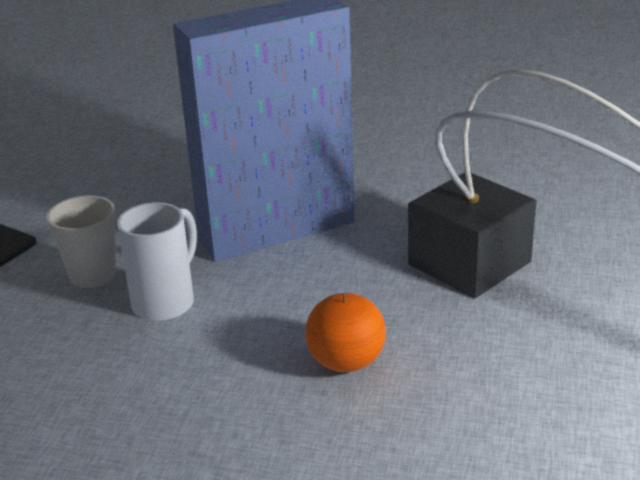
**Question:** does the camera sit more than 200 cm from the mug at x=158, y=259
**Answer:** no

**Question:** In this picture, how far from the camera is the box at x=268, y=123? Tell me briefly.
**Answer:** Roughly 116.3 cm.

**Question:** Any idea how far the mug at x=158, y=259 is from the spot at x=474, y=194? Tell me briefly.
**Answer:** Just about 35.8 cm.

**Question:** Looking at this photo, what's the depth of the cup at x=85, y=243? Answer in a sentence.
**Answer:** I'd estimate 114.5 cm.

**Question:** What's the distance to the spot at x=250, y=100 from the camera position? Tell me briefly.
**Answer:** About 113.9 cm from the camera.

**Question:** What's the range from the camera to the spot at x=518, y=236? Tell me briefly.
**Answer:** 115.0 cm from the camera.

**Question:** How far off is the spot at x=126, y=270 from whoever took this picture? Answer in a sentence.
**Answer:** The spot at x=126, y=270 sits about 111.2 cm away.

